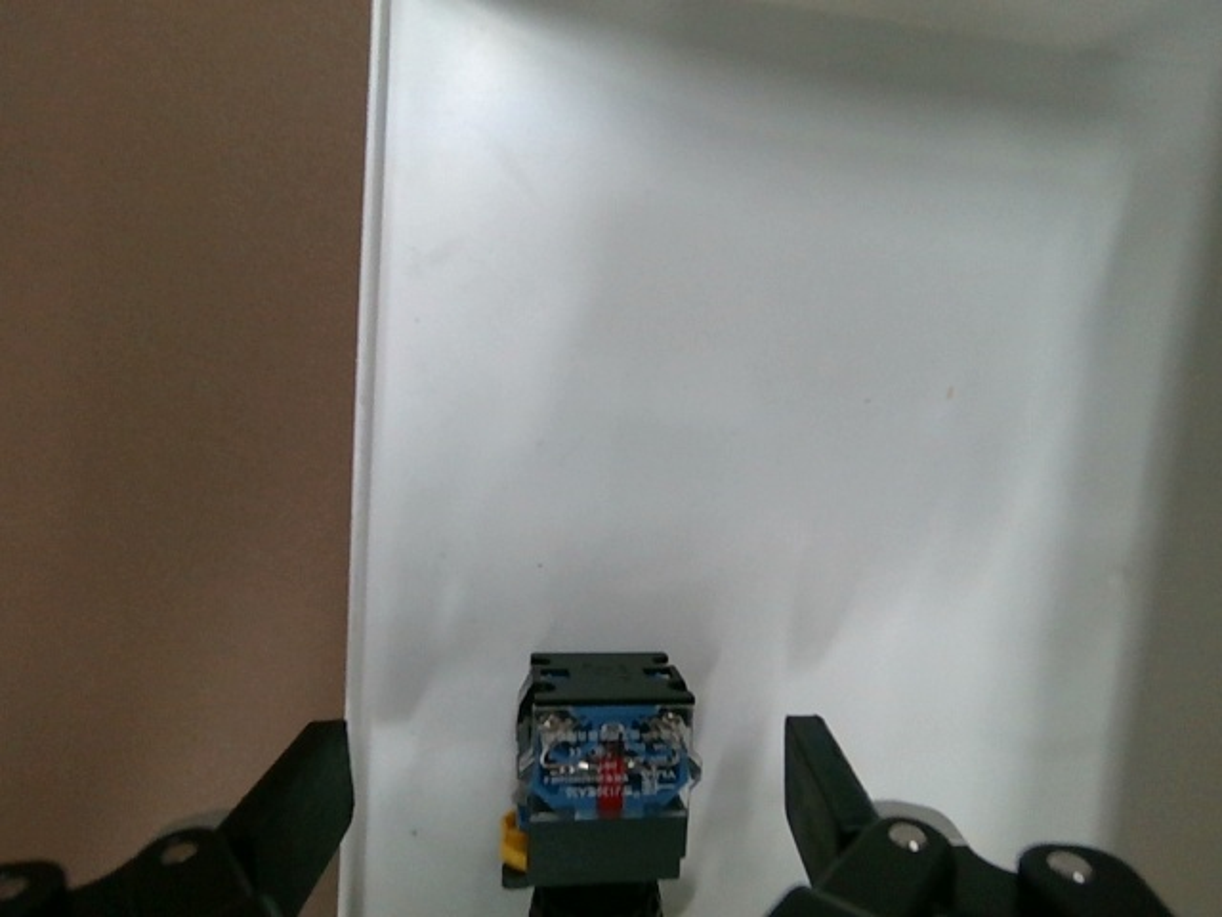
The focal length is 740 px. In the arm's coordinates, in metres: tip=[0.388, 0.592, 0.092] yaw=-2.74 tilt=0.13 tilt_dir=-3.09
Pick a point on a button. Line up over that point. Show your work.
Button: at (606, 765)
Where the gripper would land: (566, 730)
Offset right in the image ≈ 0.007 m
Offset up in the image ≈ 0.003 m
Image right, in the arm's axes = (cos(yaw), sin(yaw)) = (cos(-2.74), sin(-2.74)) = (-0.920, -0.391)
Image up, in the arm's axes = (-sin(yaw), cos(yaw)) = (0.391, -0.920)
Move = offset right × image right + offset up × image up = 0.007 × (-0.920, -0.391) + 0.003 × (0.391, -0.920) = (-0.005, -0.005) m
Goal = tip + move = (0.388, 0.592) + (-0.005, -0.005) = (0.383, 0.587) m
Distance to move = √((-0.005)² + (-0.005)²) = 0.007 m
Lined up before the move (within 0.02 m)? 0.007 < 0.02, so yes
